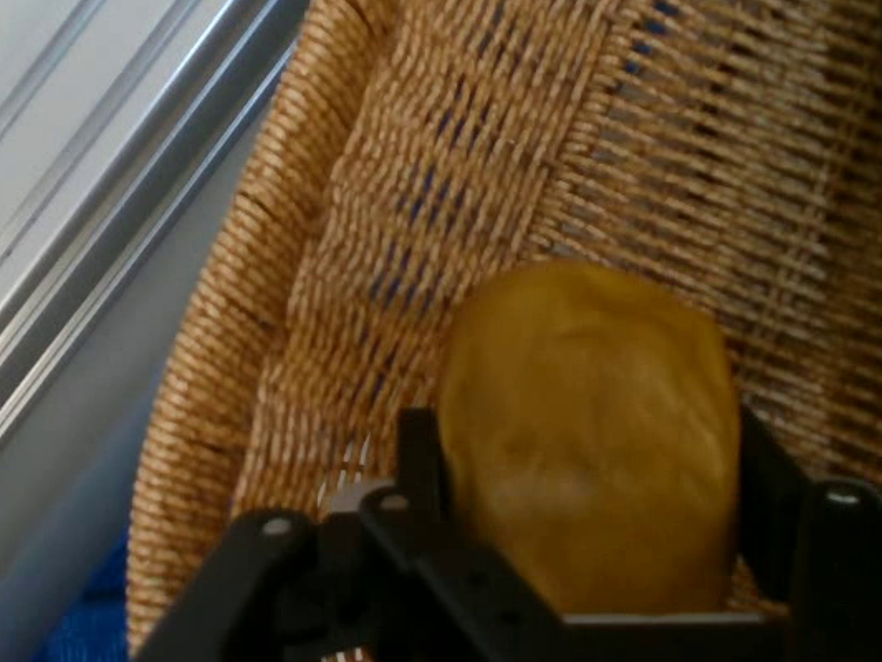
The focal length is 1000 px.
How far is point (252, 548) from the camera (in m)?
0.129
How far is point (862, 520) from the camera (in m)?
0.126
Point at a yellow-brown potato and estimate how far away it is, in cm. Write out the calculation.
Position in the image: (586, 424)
Edge pixels: (441, 436), (740, 436)
Apparent size = 740 - 441 = 299 px
True size ~ 4.7 cm
Depth = focal length * true size / apparent size = 1000 * 4.7 / 299 = 15.7 cm
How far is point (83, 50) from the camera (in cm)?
33.7
